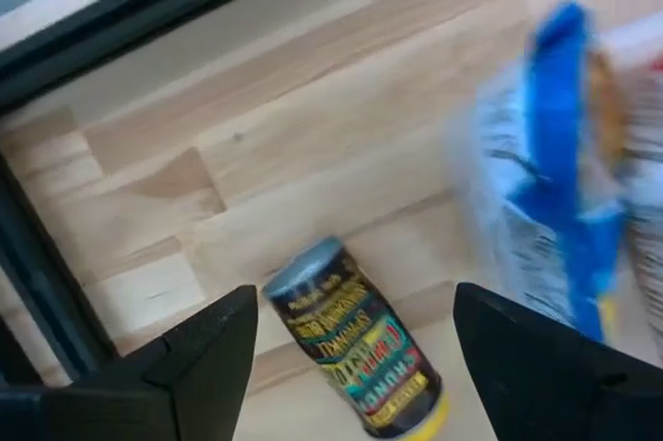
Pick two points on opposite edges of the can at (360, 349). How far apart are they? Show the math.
True size ≈ 4.7 cm
Opposite edges: (326, 376), (400, 319)
Apparent size = √((400 − 326)² + (376 − 319)²) = 93 px
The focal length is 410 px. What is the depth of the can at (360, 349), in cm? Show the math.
Distance from the camera = focal length × true size ÷ apparent size = 410 × 4.7 ÷ 93 = 20.7 cm
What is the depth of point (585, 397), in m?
0.061
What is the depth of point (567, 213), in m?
0.113
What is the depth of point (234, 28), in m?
0.206
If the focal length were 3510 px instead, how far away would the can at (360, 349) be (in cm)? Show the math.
Distance from the camera = focal length × true size ÷ apparent size = 3510 × 4.7 ÷ 93 = 177.4 cm
